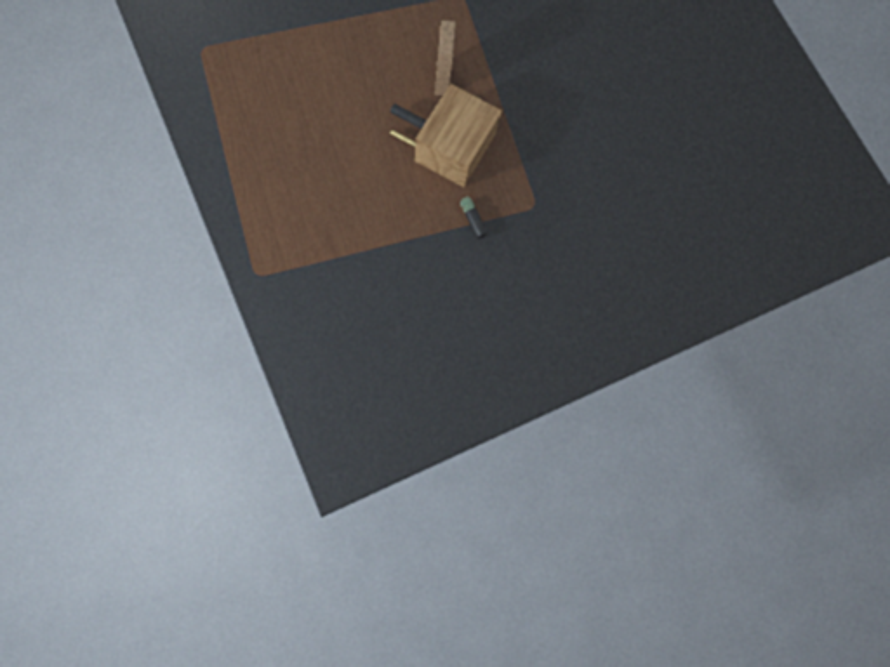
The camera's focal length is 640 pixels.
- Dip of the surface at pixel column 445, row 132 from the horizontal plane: 0°
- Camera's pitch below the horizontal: 76°
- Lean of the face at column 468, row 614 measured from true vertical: 90°
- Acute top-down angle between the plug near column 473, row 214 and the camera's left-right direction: 65°
